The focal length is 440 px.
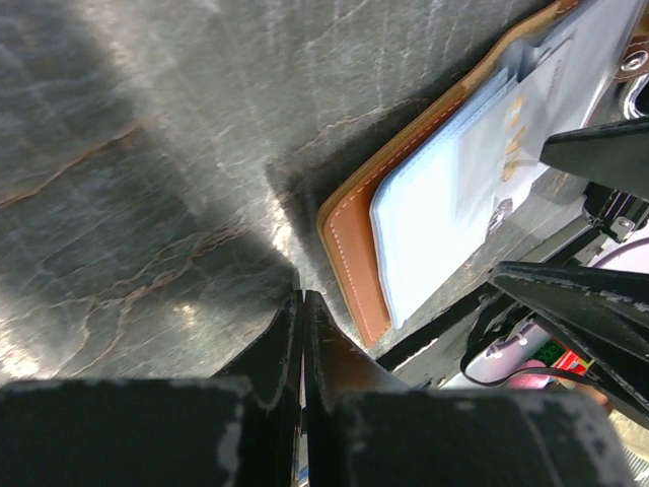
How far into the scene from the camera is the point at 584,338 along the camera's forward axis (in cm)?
16.2

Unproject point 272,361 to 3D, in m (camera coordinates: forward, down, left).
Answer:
(0.086, 0.023, 0.010)

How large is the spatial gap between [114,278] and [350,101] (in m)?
0.070

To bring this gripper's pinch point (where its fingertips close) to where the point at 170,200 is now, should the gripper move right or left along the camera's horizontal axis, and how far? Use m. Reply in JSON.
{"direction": "left", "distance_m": 0.026}

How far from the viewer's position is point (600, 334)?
15.7 cm

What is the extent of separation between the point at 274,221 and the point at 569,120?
14.3cm

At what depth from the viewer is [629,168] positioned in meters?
0.172

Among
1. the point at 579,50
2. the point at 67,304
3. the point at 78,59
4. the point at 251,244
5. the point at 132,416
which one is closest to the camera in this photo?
the point at 132,416

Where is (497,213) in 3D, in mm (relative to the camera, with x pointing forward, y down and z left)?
(195, -13, -75)

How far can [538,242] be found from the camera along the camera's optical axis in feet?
1.050

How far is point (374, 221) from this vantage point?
0.131 metres

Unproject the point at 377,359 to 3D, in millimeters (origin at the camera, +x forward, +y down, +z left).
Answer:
(260, 68, -31)

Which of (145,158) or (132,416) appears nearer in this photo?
(132,416)

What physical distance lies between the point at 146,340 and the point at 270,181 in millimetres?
54

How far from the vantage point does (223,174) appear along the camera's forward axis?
0.323ft

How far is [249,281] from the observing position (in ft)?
0.422

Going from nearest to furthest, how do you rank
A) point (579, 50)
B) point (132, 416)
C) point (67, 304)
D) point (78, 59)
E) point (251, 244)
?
1. point (132, 416)
2. point (78, 59)
3. point (67, 304)
4. point (251, 244)
5. point (579, 50)

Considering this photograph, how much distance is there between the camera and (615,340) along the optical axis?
0.154 meters

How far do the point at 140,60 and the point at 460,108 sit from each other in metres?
0.092

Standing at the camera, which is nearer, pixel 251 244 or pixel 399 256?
pixel 251 244

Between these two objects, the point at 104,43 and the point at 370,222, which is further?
the point at 370,222

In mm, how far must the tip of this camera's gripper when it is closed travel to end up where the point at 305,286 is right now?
5

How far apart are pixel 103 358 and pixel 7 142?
0.204 ft

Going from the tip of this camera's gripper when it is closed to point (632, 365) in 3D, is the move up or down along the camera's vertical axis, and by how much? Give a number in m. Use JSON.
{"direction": "down", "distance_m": 0.023}

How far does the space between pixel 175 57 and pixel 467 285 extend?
23.3cm

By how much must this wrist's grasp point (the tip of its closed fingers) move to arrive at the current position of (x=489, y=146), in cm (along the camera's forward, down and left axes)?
(0.0, -5.2, -6.3)

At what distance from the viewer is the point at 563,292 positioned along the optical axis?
0.483ft
